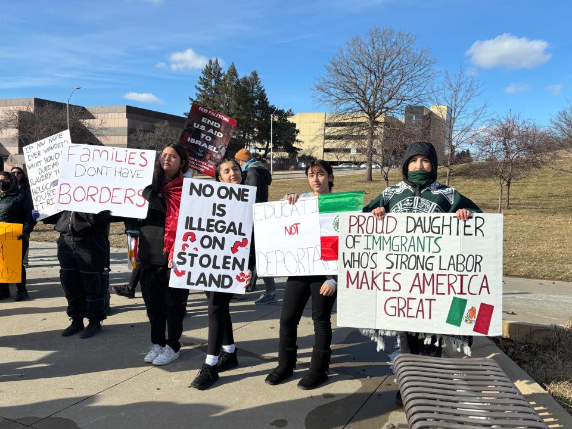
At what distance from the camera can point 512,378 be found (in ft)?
10.7

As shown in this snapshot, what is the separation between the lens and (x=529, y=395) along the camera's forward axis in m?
2.95

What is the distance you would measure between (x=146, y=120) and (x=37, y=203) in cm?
6521

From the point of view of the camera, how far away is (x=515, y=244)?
430 inches

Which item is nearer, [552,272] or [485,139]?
[552,272]

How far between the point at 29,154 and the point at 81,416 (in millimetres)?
3464

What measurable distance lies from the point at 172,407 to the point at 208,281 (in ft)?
3.21

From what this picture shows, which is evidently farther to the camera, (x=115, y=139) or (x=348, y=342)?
(x=115, y=139)

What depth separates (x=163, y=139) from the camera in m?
51.7

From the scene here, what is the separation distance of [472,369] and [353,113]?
111ft

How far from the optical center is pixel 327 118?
125 feet

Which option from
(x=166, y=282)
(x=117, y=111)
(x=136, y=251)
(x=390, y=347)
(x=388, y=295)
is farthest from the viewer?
(x=117, y=111)

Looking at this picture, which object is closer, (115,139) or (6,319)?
(6,319)

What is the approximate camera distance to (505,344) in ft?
13.6

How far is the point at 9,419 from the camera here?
118 inches

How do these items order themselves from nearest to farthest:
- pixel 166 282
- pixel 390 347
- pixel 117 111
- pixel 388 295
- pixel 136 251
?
pixel 388 295 → pixel 166 282 → pixel 390 347 → pixel 136 251 → pixel 117 111

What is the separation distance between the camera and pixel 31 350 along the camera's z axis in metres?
4.23

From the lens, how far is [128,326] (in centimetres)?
498

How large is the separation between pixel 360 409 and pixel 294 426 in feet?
1.82

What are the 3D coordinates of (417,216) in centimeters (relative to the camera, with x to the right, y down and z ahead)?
(95, 2, 311)

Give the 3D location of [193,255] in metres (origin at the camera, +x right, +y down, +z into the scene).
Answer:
(-0.77, 0.35, 3.62)

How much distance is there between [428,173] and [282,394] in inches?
80.6

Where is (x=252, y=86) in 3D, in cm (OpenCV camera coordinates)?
(-455, -1734, 5822)
